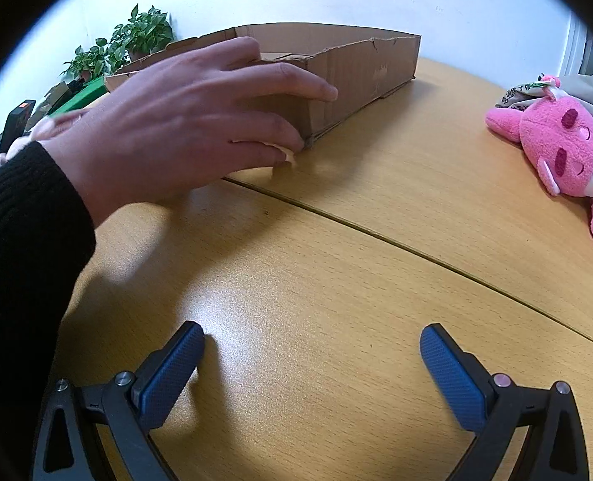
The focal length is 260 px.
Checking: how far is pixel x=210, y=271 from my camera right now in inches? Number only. 5.5
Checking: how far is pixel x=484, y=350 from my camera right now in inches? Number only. 3.8
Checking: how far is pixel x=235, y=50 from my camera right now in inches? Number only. 5.0
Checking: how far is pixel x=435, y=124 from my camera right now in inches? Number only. 9.1
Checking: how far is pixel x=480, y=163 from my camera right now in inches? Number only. 7.4
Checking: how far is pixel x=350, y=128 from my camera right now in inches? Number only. 8.8
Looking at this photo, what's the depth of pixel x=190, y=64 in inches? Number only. 4.4
